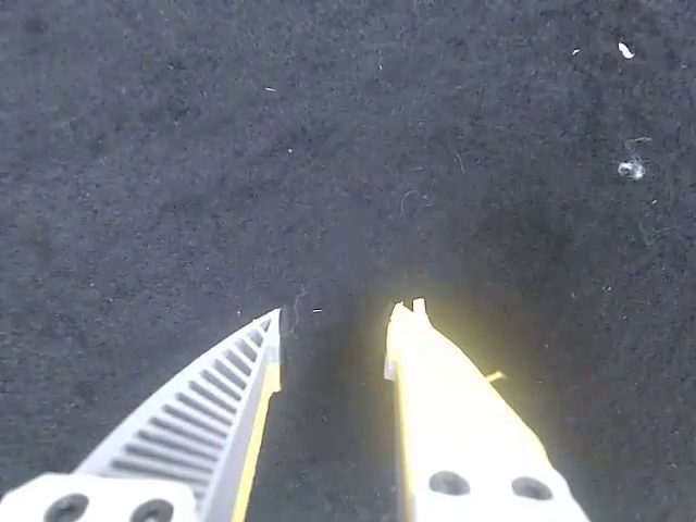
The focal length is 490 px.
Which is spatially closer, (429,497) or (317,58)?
(429,497)

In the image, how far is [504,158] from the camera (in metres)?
0.157

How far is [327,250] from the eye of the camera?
159mm

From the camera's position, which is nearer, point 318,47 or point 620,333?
point 318,47

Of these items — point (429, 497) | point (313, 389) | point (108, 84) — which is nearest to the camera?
point (429, 497)

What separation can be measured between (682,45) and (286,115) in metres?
0.127

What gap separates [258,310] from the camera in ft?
0.531

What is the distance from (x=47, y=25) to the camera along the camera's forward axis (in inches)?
5.46

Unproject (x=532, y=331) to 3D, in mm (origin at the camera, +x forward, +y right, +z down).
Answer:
(174, 69, 27)

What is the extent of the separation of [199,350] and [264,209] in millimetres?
52

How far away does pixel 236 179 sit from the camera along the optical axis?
0.151 meters

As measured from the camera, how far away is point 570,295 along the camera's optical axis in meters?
0.172

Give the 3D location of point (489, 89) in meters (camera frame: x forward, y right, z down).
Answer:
(0.151, 0.047, -0.050)

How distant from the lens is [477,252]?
0.165 m

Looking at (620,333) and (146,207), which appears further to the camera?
(620,333)

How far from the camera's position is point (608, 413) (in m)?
0.186

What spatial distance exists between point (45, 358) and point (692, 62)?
228 mm

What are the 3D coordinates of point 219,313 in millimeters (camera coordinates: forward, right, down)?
(161, -38, 19)

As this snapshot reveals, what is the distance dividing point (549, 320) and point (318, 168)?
0.097 meters

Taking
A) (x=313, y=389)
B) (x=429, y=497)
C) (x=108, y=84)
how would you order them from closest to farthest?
(x=429, y=497), (x=108, y=84), (x=313, y=389)

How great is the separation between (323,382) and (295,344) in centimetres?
1.7

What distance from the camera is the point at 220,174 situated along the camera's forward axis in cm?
15.0

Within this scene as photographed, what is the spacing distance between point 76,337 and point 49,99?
0.239 feet
